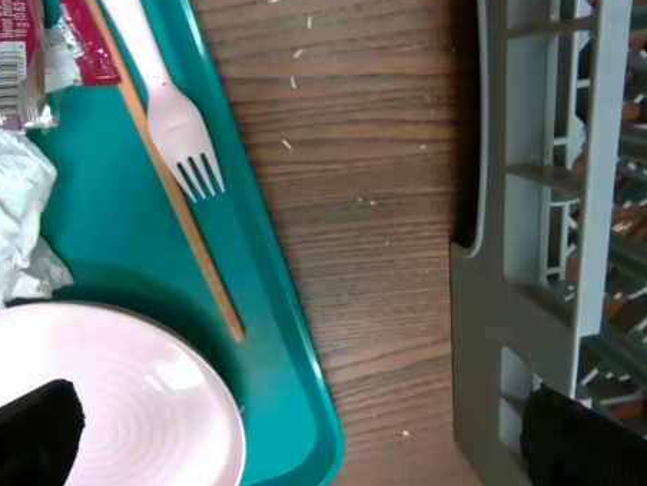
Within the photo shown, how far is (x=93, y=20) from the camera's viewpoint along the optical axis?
0.194m

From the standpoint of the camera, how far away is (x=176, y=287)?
250 millimetres

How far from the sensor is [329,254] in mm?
259

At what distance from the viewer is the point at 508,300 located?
216 mm

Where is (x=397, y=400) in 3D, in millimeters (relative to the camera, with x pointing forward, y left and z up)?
(300, -47, -101)

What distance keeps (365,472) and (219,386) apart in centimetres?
13.1

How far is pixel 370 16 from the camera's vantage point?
0.725 ft

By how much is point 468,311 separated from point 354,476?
0.482 feet

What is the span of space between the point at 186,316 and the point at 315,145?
0.384 feet

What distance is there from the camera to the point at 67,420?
0.291 feet

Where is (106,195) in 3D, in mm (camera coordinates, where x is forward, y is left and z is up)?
(228, 109, 24)

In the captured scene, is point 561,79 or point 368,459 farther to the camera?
point 368,459

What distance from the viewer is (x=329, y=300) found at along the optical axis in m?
0.269

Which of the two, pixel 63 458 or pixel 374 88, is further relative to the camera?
pixel 374 88

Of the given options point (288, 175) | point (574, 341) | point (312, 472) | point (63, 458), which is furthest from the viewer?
point (312, 472)

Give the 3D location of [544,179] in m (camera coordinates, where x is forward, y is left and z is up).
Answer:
(0.180, -0.084, 0.024)

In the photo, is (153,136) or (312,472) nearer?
(153,136)

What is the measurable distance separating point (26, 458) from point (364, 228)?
0.655 ft

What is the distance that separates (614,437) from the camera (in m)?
0.073

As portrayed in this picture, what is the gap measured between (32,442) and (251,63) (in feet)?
0.615

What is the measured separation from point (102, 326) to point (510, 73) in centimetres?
23.0

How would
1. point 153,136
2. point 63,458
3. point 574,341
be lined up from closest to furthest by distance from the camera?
point 63,458, point 574,341, point 153,136

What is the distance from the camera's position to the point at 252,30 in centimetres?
21.6
